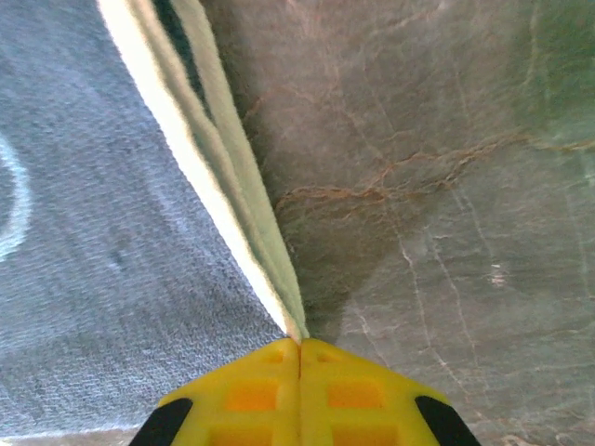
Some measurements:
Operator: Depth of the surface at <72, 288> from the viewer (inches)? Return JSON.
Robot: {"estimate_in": 5}
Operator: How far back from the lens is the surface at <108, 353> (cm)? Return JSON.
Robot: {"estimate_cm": 12}
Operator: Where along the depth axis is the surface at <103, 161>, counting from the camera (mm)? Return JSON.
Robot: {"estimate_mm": 101}
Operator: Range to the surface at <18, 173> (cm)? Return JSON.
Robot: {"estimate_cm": 11}
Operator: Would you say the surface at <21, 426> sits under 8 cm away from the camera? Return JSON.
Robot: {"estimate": false}
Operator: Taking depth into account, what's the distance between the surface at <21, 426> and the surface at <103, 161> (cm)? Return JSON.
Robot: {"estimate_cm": 12}
